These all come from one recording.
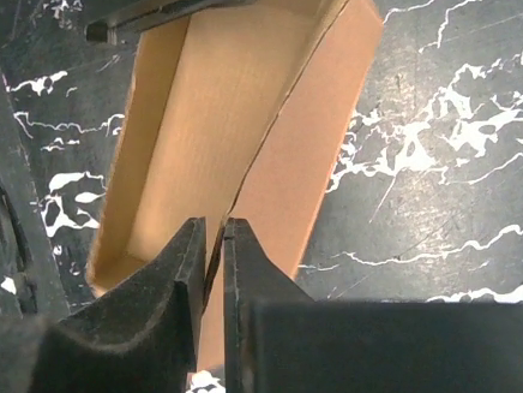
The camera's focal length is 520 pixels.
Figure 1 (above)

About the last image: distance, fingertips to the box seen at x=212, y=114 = 11.9 centimetres
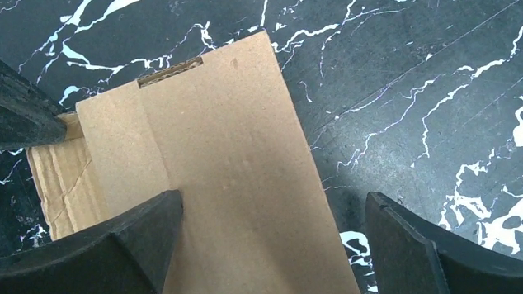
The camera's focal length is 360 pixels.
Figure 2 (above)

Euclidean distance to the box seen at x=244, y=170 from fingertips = 1.6 centimetres
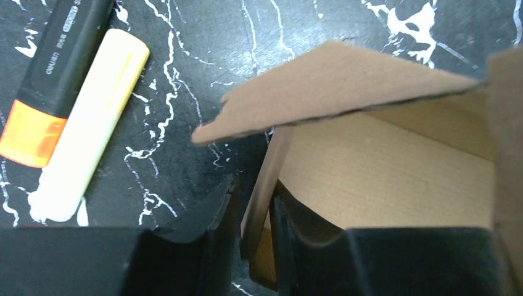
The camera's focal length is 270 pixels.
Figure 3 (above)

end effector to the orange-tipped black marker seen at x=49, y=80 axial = 3.7 centimetres
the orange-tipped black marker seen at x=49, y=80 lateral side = left
